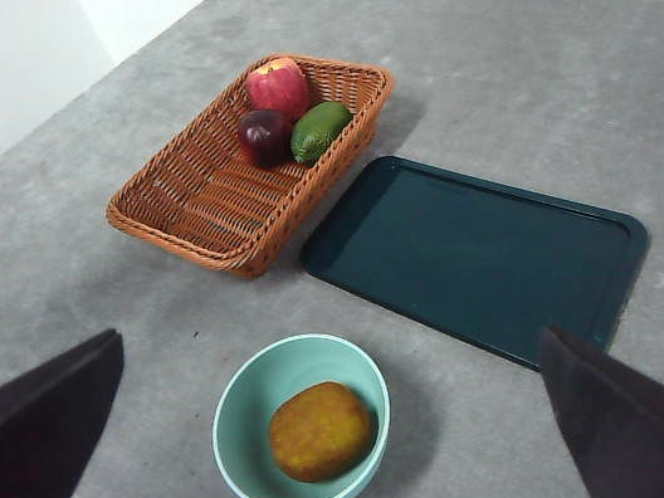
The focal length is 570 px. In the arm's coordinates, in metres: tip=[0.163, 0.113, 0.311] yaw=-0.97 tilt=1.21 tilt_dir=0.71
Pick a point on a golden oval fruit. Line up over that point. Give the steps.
Golden oval fruit: at (318, 430)
Where the gripper would land: below the image
Gap right in the image ≈ -0.077 m
Gap up in the image ≈ 0.106 m
Image right, in the arm's axes = (cos(yaw), sin(yaw)) = (cos(-0.97), sin(-0.97)) = (0.565, -0.825)
Image up, in the arm's axes = (-sin(yaw), cos(yaw)) = (0.825, 0.565)
Move = gap right × image right + gap up × image up = -0.077 × (0.565, -0.825) + 0.106 × (0.825, 0.565) = (0.044, 0.123) m
New position = tip + move = (0.163, 0.113) + (0.044, 0.123) = (0.207, 0.236) m
Length of the move = √(0.044² + 0.123²) = 0.131 m
Lined up to begin with (within 0.02 m)? 0.131 ≥ 0.02, so no
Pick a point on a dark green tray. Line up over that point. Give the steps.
Dark green tray: at (474, 253)
Where the gripper would land: below the image
Gap right in the image ≈ 0.051 m
Gap up in the image ≈ 0.267 m
Image right, in the arm's axes = (cos(yaw), sin(yaw)) = (cos(-0.97), sin(-0.97)) = (0.565, -0.825)
Image up, in the arm's axes = (-sin(yaw), cos(yaw)) = (0.825, 0.565)
Move = gap right × image right + gap up × image up = 0.051 × (0.565, -0.825) + 0.267 × (0.825, 0.565) = (0.249, 0.109) m
New position = tip + move = (0.163, 0.113) + (0.249, 0.109) = (0.412, 0.222) m
Length of the move = √(0.249² + 0.109²) = 0.272 m
Lined up to begin with (within 0.02 m)? 0.272 ≥ 0.02, so no
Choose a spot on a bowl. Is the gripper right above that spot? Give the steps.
Bowl: at (234, 439)
Where the gripper would land: below the image
Gap right in the image ≈ -0.140 m
Gap up in the image ≈ 0.112 m
Image right, in the arm's axes = (cos(yaw), sin(yaw)) = (cos(-0.97), sin(-0.97)) = (0.565, -0.825)
Image up, in the arm's axes = (-sin(yaw), cos(yaw)) = (0.825, 0.565)
Move = gap right × image right + gap up × image up = -0.140 × (0.565, -0.825) + 0.112 × (0.825, 0.565) = (0.013, 0.179) m
New position = tip + move = (0.163, 0.113) + (0.013, 0.179) = (0.176, 0.292) m
Length of the move = √(0.013² + 0.179²) = 0.179 m
Lined up (within 0.02 m)? 0.179 ≥ 0.02, so no
